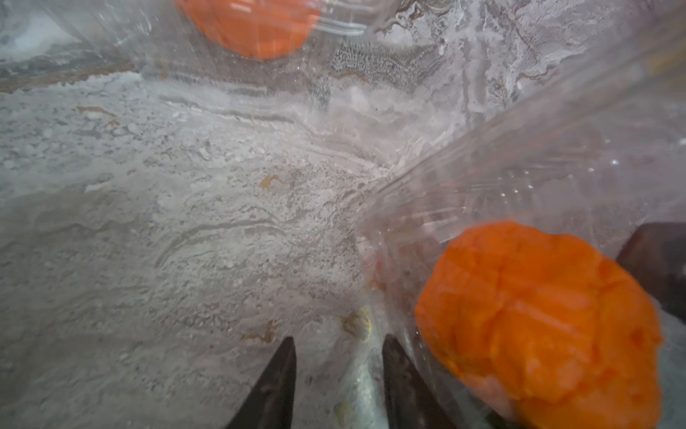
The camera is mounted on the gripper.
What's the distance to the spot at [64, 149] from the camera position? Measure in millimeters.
The spot at [64, 149] sits about 97 millimeters away.
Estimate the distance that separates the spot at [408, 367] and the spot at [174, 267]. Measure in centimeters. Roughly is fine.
It's about 10 centimeters.
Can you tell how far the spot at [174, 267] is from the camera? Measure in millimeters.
Around 99 millimeters.
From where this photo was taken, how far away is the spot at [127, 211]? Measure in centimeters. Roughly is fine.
10 centimeters or so.
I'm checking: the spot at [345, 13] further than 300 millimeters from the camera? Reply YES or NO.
NO
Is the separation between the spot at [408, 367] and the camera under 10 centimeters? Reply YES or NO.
YES
